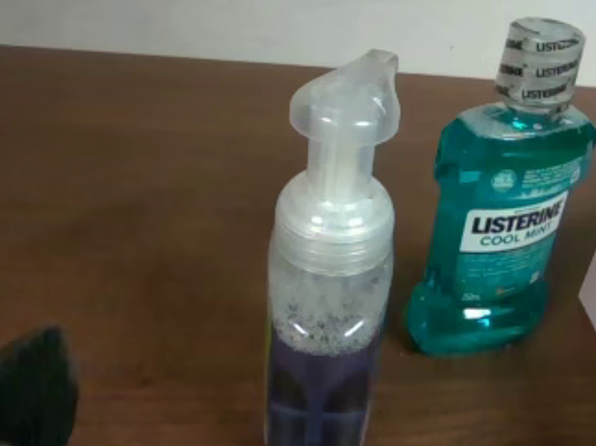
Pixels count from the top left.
- What is the remaining forward travel for the fingers to reach the teal mouthwash bottle @ (517,144) (centimetres)?
- about 15.1 centimetres
- Work out how far left or right the teal mouthwash bottle @ (517,144) is from the claw. Give it in centimetres.
- right by 6.1 centimetres
